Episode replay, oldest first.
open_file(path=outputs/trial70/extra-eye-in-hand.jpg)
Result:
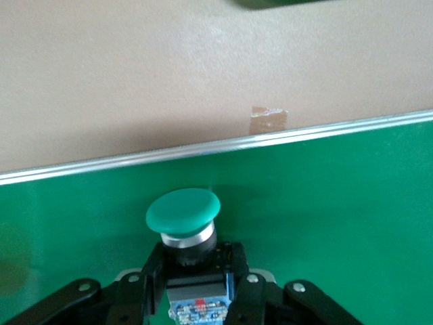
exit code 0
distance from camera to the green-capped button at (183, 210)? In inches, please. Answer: 5.3 inches
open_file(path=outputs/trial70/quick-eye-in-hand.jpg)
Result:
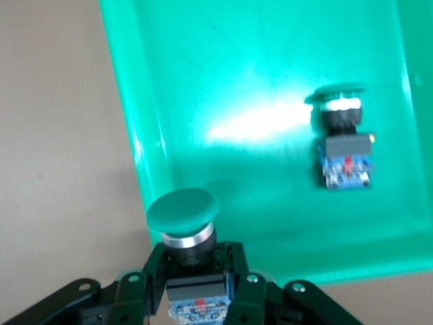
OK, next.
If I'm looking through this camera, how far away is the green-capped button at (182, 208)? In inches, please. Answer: 5.5 inches
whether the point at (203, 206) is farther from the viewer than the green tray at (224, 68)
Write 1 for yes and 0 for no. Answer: 0
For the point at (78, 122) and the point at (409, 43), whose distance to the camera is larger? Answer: the point at (78, 122)
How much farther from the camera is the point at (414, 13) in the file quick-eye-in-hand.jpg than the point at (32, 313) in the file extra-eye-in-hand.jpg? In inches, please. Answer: 4.1 inches
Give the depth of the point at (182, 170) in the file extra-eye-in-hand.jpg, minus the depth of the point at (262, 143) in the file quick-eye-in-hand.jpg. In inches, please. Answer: -3.0 inches
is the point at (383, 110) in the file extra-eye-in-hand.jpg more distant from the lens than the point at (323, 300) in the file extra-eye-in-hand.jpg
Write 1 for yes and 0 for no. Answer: 1
